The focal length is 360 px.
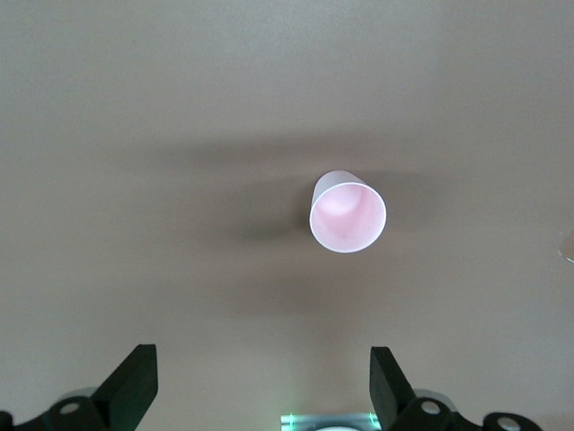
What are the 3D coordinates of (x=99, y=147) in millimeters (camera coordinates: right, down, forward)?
(-215, -77, 412)

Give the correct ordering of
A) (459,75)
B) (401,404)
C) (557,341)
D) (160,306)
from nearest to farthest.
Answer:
(401,404) < (459,75) < (160,306) < (557,341)

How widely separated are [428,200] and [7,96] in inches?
19.34

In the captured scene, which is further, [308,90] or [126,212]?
[126,212]

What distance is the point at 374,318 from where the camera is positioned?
1.683 feet

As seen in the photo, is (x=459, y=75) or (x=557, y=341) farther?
(x=557, y=341)

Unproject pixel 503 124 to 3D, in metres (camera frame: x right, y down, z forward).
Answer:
(0.247, -0.104, 0.408)

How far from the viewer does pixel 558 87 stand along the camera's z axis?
393 mm

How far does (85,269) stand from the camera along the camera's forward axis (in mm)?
474

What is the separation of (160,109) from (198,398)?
443 millimetres

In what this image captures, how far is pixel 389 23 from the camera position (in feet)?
1.202

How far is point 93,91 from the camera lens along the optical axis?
388mm

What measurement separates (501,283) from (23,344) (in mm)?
687

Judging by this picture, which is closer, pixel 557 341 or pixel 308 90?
pixel 308 90

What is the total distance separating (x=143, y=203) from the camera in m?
0.440

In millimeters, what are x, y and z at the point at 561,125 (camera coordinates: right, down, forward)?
(315, -103, 410)

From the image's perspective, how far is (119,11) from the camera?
359mm

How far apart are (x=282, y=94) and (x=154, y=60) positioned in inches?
5.47

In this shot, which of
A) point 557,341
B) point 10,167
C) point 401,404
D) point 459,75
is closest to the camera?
point 401,404

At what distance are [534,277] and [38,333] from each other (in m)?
0.701

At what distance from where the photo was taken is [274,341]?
0.526 metres

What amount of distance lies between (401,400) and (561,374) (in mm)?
626

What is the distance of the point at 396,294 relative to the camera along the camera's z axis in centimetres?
49.7
